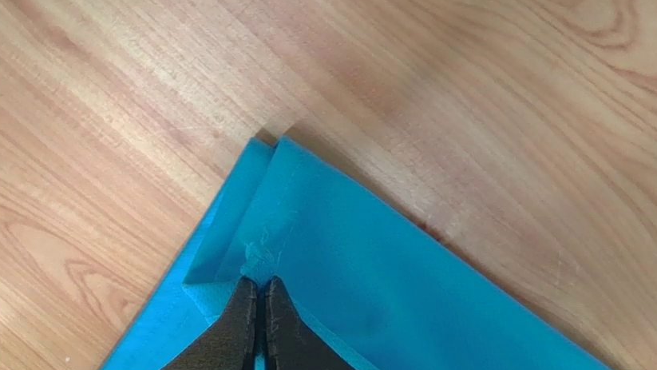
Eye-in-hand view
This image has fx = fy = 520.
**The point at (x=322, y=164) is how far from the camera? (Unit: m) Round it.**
0.20 metres, roughly.

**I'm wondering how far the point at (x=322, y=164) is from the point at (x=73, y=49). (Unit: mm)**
I'd say 104 millimetres.

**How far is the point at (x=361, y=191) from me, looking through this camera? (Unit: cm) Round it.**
20 centimetres or so.

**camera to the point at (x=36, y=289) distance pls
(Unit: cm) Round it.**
It's roughly 23 centimetres from the lens.

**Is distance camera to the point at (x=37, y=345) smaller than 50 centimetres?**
yes

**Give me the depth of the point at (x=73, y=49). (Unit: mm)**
188 millimetres or so.

